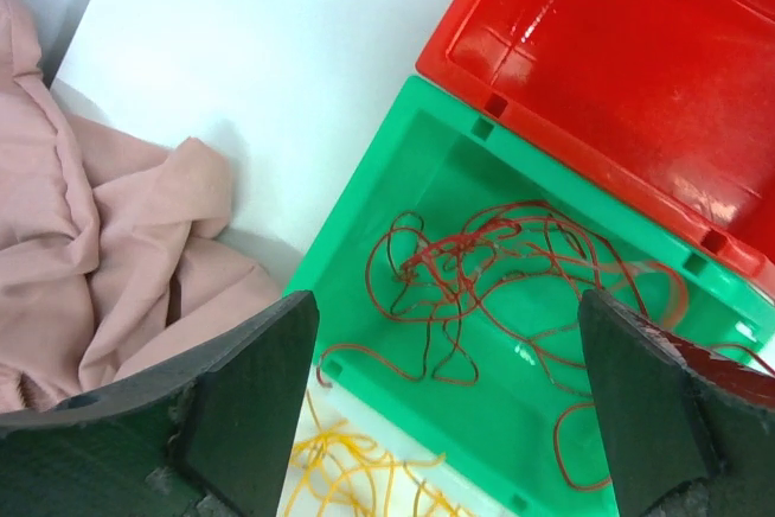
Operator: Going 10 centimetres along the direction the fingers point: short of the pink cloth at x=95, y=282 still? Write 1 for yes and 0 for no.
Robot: 0
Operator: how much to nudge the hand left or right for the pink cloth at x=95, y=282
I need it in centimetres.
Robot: 20.1 to the left
